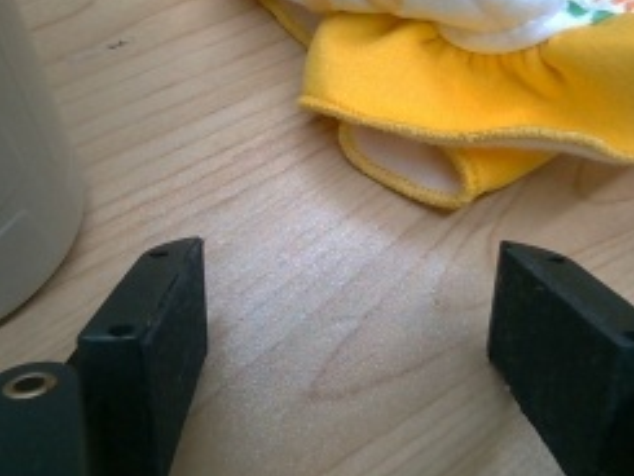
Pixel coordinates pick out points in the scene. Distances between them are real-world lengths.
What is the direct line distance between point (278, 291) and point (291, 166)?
1.3 inches

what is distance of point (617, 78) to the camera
4.3 inches

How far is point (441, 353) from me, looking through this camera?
4.2 inches

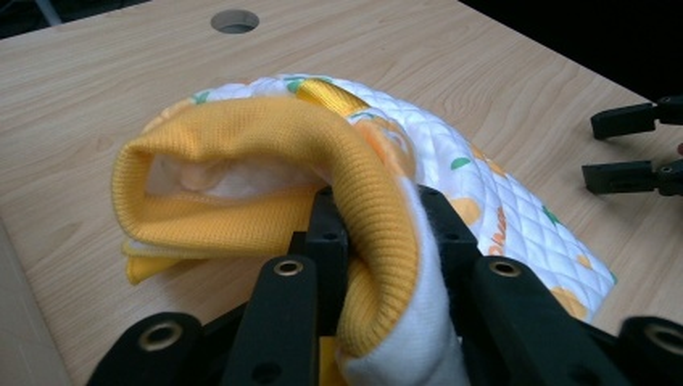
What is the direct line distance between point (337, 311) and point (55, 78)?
13.5 inches

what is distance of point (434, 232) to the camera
3.2 inches

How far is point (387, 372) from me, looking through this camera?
2.7 inches

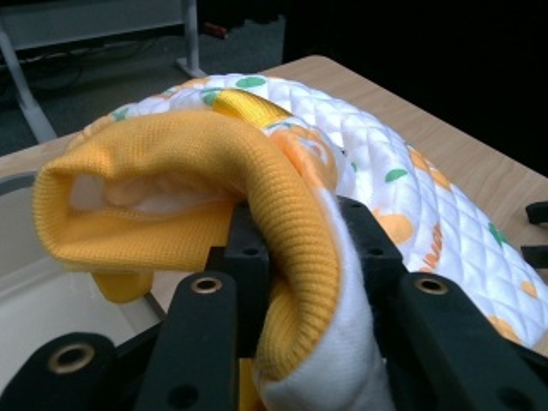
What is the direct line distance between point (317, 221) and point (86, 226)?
3.1 inches

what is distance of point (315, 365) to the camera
2.7 inches

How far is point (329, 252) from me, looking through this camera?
3.0 inches

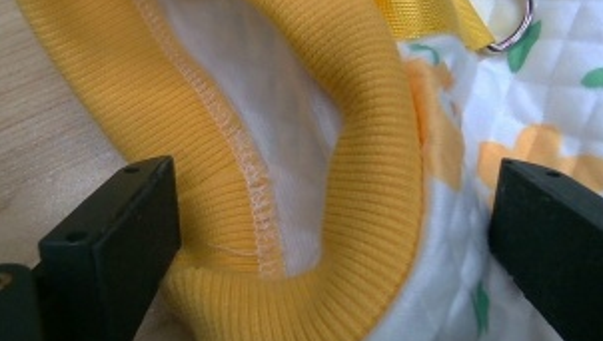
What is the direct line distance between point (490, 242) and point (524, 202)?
0.6 inches

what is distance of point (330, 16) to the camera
3.1 inches

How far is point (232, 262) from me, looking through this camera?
3.5 inches

